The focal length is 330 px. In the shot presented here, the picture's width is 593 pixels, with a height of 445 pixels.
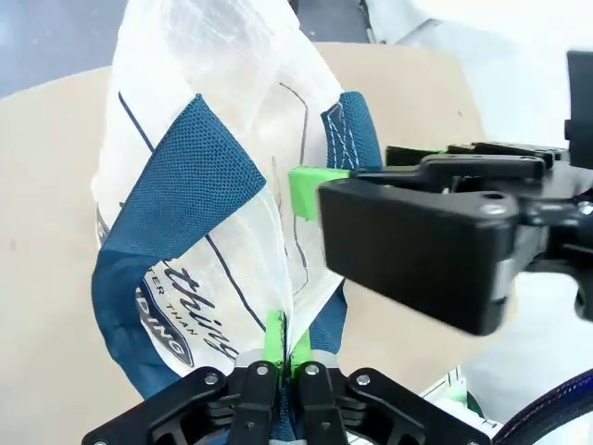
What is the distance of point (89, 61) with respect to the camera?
103.3cm

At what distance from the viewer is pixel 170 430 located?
0.254ft

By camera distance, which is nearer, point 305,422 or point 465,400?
point 305,422

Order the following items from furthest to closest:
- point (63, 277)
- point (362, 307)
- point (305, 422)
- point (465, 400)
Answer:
point (465, 400) > point (362, 307) > point (63, 277) > point (305, 422)

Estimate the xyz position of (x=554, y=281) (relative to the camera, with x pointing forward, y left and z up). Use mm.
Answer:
(909, -856, -140)

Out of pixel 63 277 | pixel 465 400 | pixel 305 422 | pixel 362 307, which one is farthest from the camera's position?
pixel 465 400

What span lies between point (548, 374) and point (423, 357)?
37.70 inches

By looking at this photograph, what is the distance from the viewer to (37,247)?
0.308m

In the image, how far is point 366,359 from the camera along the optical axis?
1.510 ft

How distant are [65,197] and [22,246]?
8.2cm

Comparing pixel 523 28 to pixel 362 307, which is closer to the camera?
pixel 362 307

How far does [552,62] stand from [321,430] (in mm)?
1168

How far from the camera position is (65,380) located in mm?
309

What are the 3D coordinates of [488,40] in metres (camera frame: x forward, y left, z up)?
(0.883, -0.639, 0.688)

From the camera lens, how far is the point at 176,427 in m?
0.079

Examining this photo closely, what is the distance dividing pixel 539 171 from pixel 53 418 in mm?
508

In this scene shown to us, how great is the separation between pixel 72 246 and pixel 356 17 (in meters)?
1.801

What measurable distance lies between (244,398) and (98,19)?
1.650m

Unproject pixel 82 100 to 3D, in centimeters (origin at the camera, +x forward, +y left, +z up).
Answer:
(32.7, 27.5, 17.3)

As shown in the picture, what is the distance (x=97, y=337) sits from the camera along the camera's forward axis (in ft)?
1.090

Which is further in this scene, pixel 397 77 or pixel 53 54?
pixel 53 54

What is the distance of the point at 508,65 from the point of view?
2.811ft

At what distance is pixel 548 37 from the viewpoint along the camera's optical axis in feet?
2.287
